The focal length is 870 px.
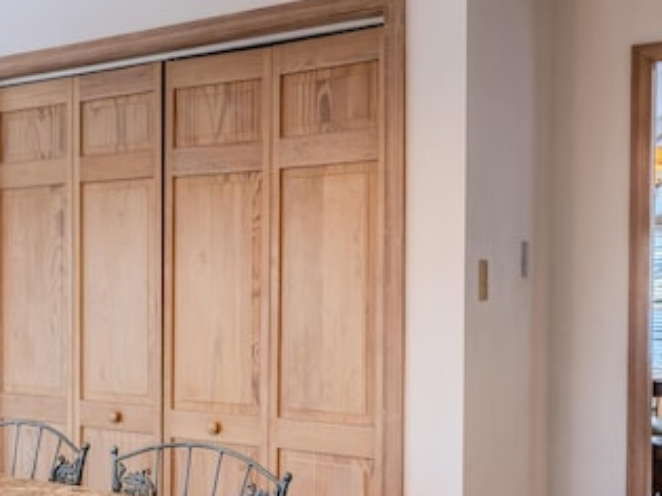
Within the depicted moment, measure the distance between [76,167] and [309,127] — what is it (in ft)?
2.92

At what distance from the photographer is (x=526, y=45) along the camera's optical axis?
9.66ft

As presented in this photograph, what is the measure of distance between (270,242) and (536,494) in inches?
51.2

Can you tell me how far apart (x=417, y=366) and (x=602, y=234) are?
116 centimetres

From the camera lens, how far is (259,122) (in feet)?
8.73

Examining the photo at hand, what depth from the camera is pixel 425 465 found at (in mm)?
2339

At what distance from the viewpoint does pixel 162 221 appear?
2.79 meters

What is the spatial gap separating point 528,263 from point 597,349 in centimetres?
48

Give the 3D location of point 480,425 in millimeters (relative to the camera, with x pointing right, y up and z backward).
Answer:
(402, -487, -2436)

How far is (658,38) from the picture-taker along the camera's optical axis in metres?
3.19

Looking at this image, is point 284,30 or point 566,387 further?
point 566,387

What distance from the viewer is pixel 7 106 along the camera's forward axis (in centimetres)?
310

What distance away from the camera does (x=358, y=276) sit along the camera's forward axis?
98.5 inches

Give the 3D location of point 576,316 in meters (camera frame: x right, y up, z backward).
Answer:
(0.85, -0.25, -3.22)

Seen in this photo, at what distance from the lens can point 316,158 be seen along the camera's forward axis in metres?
2.57

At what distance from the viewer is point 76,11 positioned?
294 cm

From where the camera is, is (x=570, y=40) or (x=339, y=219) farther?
(x=570, y=40)

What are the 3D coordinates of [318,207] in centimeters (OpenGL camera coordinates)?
(-4, 12, -257)

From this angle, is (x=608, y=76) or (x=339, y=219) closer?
(x=339, y=219)

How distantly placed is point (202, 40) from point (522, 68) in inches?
39.6

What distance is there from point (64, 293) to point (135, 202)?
0.43 m
